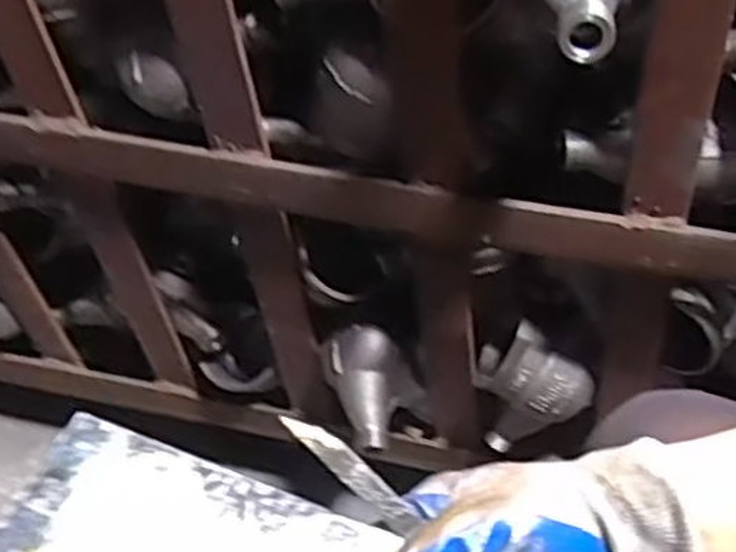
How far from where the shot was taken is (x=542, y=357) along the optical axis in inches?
25.63

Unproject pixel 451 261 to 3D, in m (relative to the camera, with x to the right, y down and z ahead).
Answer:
(0.060, -0.009, 0.614)

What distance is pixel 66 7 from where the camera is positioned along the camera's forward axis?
0.575m

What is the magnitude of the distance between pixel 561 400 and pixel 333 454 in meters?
0.332

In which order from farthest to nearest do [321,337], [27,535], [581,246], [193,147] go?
[321,337] → [193,147] → [581,246] → [27,535]

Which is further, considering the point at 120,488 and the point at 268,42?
the point at 268,42

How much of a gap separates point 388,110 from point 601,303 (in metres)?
0.200

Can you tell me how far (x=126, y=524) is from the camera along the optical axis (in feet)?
1.360

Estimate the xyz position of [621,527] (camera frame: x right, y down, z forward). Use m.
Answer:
(0.106, 0.105, 0.349)

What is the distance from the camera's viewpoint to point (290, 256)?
67.4 cm

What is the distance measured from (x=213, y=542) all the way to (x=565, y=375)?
1.100ft

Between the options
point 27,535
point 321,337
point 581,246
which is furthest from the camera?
point 321,337

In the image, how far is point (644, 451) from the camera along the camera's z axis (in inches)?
14.60

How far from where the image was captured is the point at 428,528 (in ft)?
1.147

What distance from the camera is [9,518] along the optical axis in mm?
429

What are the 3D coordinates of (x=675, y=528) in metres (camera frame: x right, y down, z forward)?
(0.128, 0.105, 0.343)

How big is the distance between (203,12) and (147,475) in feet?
0.858

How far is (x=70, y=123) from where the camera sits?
2.061 ft

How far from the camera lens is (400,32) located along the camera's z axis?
0.493 metres

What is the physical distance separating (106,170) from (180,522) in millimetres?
312

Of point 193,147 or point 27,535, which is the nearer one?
point 27,535

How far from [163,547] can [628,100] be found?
1.150ft
